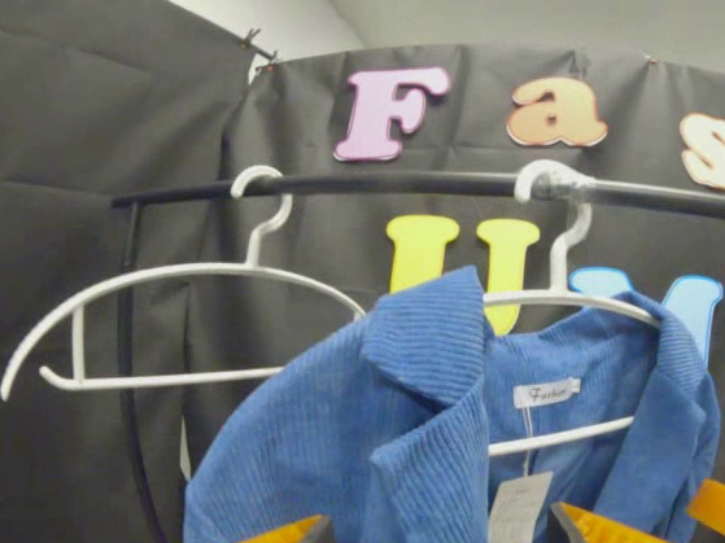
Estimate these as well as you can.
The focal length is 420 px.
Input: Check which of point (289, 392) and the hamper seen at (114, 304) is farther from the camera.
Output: Not in the image.
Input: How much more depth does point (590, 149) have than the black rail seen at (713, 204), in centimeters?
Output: 66.6 cm.
